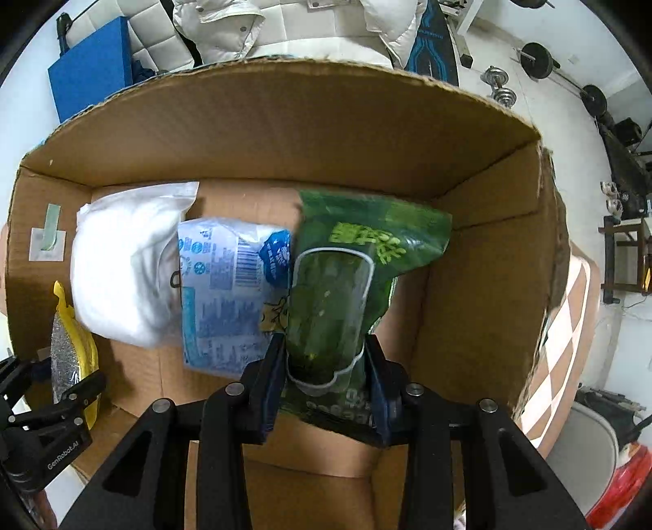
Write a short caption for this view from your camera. A black gripper reaches into an open cardboard box of packaged items, with weights visible in the room beyond.
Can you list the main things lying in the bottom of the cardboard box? There is a white plastic-wrapped bundle, a blue and white packet, a green packet, and a yellow and silver item.
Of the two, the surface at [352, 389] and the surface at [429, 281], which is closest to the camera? The surface at [352, 389].
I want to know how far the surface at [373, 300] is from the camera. About 0.105m.
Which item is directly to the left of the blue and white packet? The white plastic-wrapped bundle is directly to its left.
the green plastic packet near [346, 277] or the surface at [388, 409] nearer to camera The surface at [388, 409].
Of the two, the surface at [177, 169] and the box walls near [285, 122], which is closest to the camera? The box walls near [285, 122].
